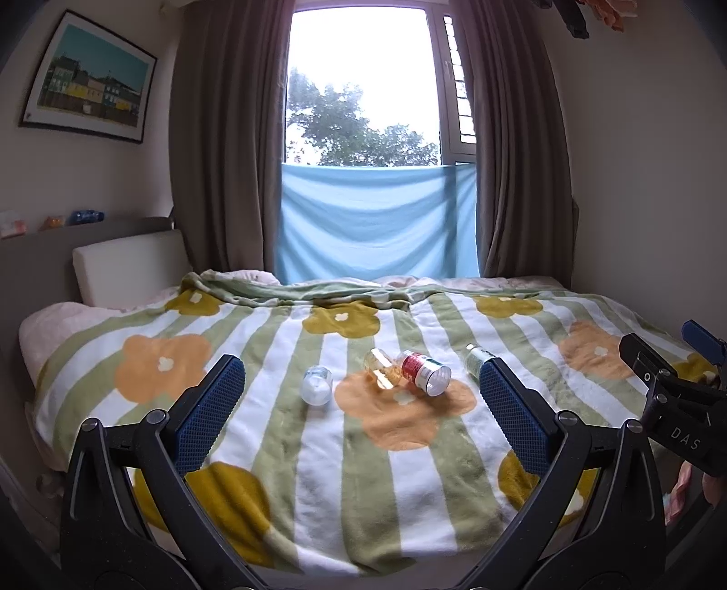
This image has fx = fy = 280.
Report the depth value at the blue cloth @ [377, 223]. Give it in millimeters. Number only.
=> 1426
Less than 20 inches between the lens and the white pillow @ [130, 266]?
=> Nope
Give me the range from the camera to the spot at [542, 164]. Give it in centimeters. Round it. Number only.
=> 115
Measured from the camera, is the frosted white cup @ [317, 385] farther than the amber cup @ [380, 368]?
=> Nope
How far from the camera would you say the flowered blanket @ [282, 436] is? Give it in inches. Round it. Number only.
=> 16
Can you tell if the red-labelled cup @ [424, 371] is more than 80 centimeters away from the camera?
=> Nope
